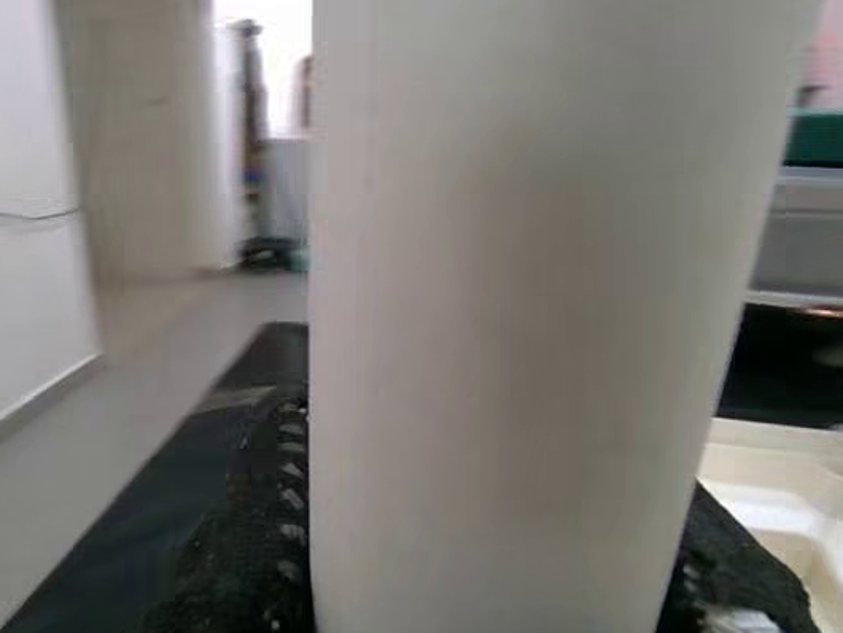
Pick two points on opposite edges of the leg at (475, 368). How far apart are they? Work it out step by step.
True size ≈ 3.6 cm
Opposite edges: (310, 365), (724, 374)
Size in pixels = sqrt((724 - 310)^2 + (374 - 365)^2) = 414 px
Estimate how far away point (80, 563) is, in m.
0.349
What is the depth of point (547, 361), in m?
0.050
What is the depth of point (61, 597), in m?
0.327
